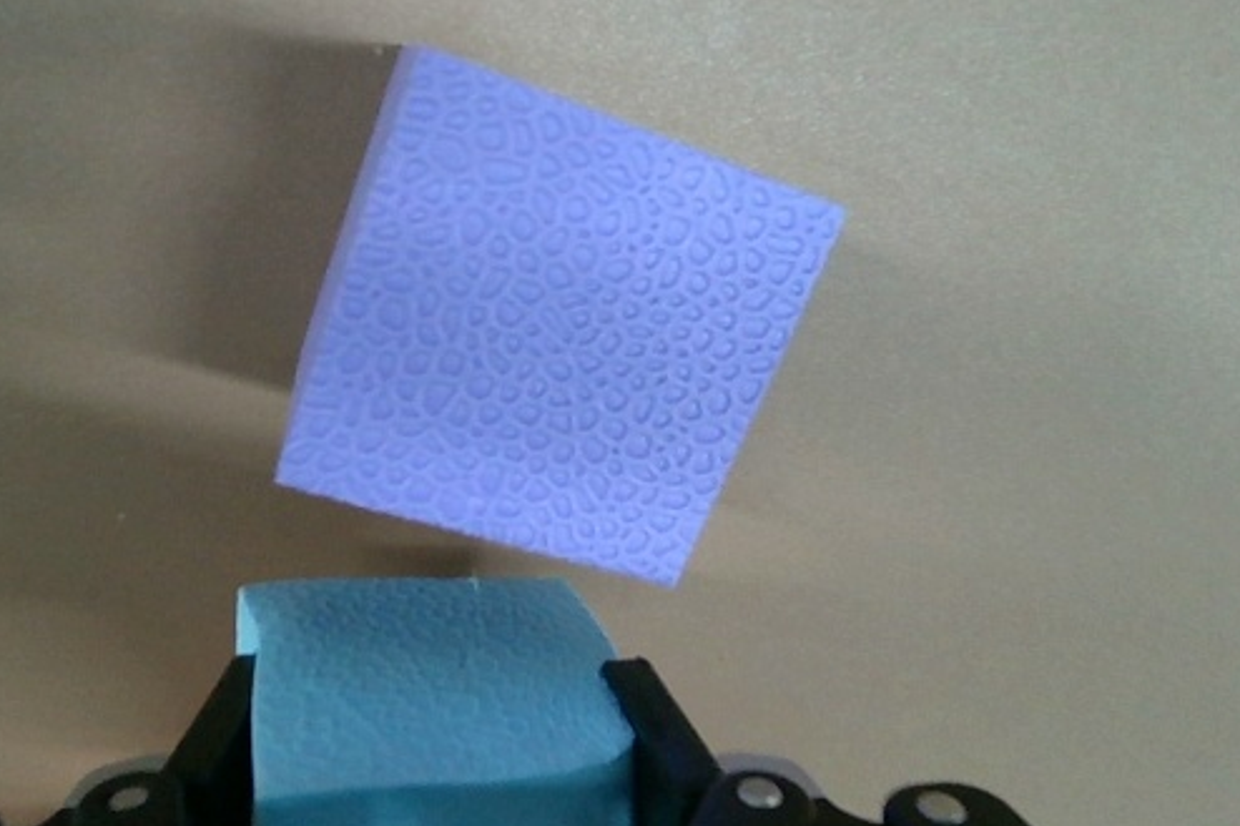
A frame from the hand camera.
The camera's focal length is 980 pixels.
If the robot was trying to centre the light blue block at (432, 774), did its aim overshoot to the right?
Answer: yes
Would a gripper nudging the light blue block at (432, 774) straight to the image's closest side edge push it right or left?
Answer: left
